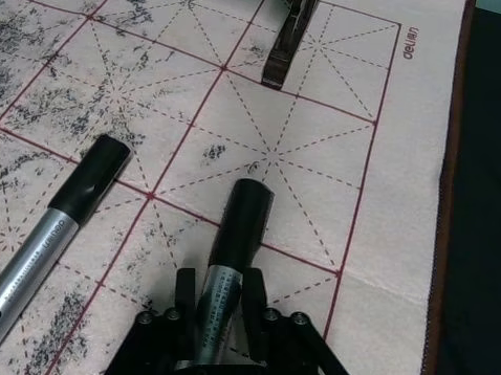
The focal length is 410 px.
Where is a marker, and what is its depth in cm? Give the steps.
Position in the image: (74, 202)
Edges: (7, 266), (37, 287)
Apparent size = sqrt((37 - 7)**2 + (287 - 266)**2) = 37 px
Actual size ~ 1.6 cm
Distance = focal length * actual size / apparent size = 410 * 1.6 / 37 = 17.7 cm
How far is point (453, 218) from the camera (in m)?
0.209
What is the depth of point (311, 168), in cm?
22.4
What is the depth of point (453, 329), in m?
0.179
